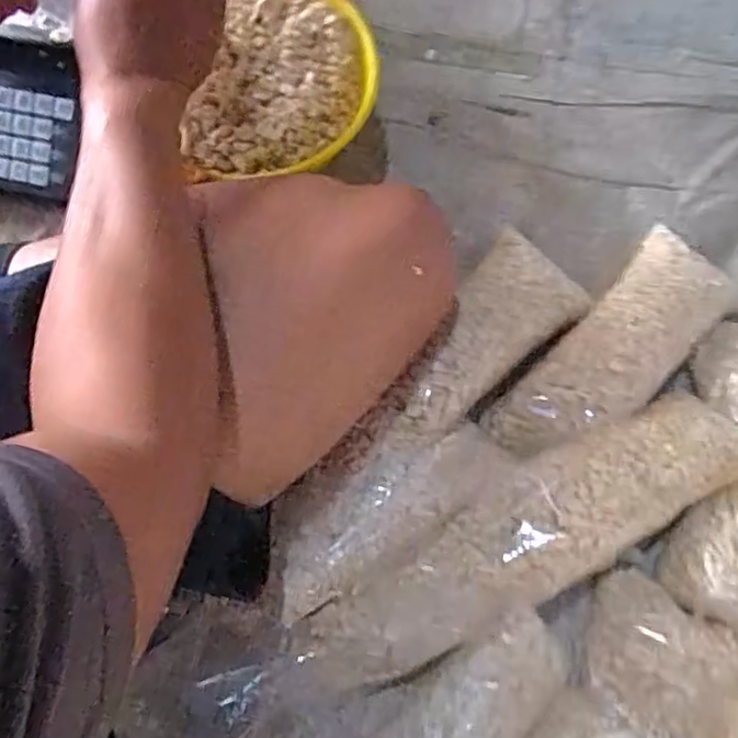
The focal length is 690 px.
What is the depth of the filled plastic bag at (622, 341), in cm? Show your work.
Endpoints: (701, 255), (520, 454)
Actual size ~ 21.3 cm
Size in the image = sqrt((701 - 520)**2 + (454 - 255)**2) = 269 px
Depth = focal length * actual size / size in the image = 690 * 21.3 / 269 = 54.6 cm
